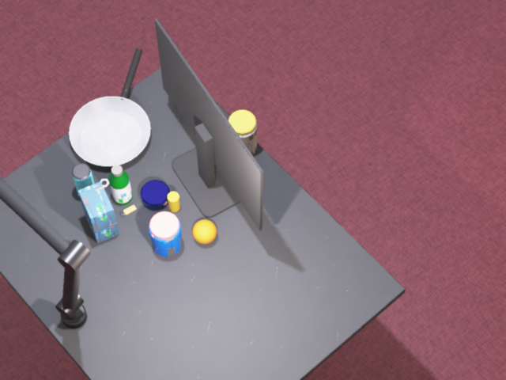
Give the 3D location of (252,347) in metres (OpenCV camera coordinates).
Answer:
(-0.001, 0.427, 3.044)

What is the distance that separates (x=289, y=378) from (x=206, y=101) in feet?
2.530

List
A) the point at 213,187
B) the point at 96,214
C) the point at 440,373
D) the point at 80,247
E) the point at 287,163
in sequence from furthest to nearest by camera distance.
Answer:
the point at 287,163 → the point at 440,373 → the point at 213,187 → the point at 96,214 → the point at 80,247

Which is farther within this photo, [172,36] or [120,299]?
[172,36]

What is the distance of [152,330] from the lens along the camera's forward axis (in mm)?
3066

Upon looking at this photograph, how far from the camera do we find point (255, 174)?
281.8cm

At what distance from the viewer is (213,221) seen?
3.221 meters

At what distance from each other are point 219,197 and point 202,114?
326 millimetres

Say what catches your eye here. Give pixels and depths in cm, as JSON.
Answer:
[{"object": "bottle", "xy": [120, 186], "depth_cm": 314.3}, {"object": "pan", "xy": [111, 127], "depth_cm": 336.2}]

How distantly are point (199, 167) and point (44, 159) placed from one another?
473mm

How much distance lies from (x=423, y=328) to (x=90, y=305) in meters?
1.399

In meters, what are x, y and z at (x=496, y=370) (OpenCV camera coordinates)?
(0.853, 0.631, 3.926)

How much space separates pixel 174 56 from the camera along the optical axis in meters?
2.981

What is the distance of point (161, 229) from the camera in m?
3.070

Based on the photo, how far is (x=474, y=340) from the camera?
13.045ft

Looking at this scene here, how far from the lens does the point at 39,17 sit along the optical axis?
4628 mm

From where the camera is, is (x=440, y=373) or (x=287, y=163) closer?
(x=440, y=373)

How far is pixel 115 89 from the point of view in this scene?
14.653 feet
